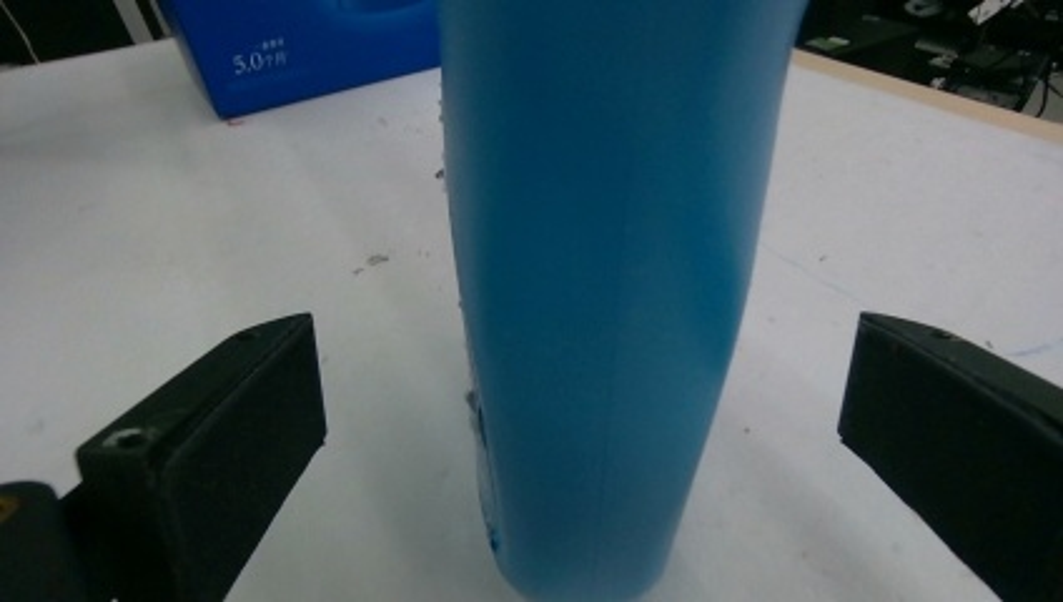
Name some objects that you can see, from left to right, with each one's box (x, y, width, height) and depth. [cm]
- blue box: [158, 0, 281, 118], 33.1 cm
- blue plastic bottle: [441, 0, 364, 602], 6.0 cm

